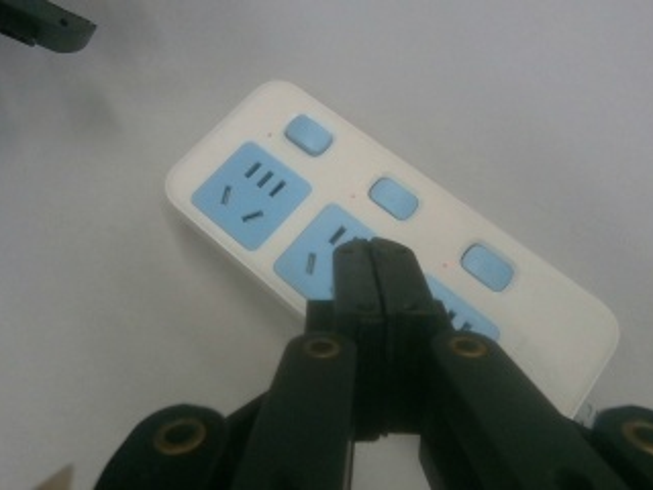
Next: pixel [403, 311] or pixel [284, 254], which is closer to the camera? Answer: pixel [403, 311]
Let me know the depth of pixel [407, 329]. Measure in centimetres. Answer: 8.1 cm
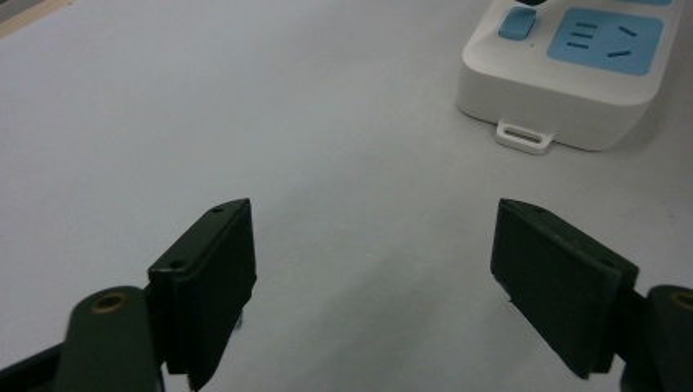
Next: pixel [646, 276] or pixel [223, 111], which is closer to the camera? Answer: pixel [646, 276]
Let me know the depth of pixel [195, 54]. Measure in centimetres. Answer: 23.5 cm
